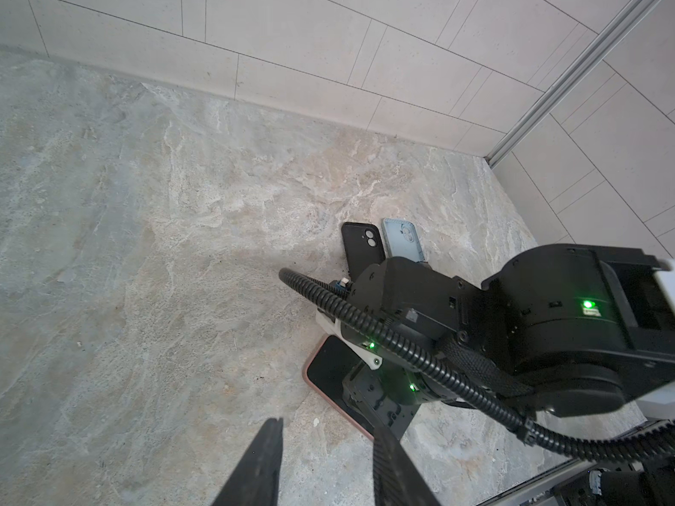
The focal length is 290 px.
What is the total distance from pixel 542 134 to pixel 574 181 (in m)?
0.156

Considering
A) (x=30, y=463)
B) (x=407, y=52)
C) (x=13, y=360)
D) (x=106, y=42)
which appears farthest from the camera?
(x=407, y=52)

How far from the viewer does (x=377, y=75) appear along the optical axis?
66.1 centimetres

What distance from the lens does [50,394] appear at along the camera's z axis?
0.260m

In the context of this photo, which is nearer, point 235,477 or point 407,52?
point 235,477

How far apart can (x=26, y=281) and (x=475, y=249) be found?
739 mm

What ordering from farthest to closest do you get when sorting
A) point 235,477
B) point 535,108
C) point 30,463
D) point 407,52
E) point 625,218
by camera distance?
point 535,108
point 625,218
point 407,52
point 30,463
point 235,477

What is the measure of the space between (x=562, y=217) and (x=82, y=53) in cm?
109.9

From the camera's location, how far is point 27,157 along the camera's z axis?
37.2 cm

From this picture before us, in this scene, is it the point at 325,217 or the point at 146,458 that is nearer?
the point at 146,458

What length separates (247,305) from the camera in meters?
0.383

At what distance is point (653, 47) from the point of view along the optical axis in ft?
2.159

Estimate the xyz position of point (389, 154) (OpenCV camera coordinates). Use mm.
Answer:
(125, -222, 722)

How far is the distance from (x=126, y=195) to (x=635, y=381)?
53.3 centimetres

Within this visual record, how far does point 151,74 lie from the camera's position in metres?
0.551

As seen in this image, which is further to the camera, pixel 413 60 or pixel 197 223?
pixel 413 60

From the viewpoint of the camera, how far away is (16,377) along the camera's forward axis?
25.6 centimetres

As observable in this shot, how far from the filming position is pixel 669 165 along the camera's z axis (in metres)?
0.628

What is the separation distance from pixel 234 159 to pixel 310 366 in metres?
0.359

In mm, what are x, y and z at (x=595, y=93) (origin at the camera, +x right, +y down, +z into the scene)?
(619, -356, 739)

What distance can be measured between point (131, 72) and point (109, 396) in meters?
0.547

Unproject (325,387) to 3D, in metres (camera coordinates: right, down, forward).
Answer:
(-0.017, 0.164, 0.364)

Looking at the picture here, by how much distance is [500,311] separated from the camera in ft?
0.657
